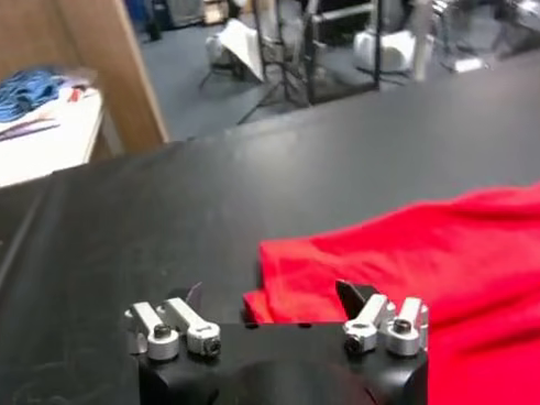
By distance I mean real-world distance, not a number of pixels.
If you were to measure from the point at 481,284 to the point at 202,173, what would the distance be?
358mm

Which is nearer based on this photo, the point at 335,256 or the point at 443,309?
the point at 443,309

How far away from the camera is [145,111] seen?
0.99 meters

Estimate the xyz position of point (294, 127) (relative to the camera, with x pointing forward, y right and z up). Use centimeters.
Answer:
(58.0, 3.8, 12.0)

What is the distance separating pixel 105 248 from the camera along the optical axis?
1.324 feet

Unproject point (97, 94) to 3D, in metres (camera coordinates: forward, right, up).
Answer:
(0.920, -0.449, 0.281)

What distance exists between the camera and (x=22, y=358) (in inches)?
11.82

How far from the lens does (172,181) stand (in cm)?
50.1

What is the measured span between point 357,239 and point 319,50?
3.66 metres

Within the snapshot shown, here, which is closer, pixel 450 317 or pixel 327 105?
pixel 450 317

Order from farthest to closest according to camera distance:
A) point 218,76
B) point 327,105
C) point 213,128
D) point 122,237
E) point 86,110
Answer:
point 218,76 > point 213,128 > point 86,110 > point 327,105 > point 122,237

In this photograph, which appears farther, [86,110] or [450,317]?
[86,110]

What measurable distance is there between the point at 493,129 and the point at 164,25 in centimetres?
621.9

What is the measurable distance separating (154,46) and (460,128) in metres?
5.11

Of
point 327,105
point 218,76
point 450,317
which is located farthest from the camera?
point 218,76

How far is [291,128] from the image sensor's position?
1.905 feet

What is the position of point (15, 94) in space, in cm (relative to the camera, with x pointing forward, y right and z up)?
(77.3, -56.2, 24.0)

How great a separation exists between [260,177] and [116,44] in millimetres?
685

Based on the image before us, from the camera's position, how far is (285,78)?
233.0cm

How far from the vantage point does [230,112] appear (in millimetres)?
2708

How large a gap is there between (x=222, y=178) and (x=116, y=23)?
2.009 feet

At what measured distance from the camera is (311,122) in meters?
0.58

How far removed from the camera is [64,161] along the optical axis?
2.056ft
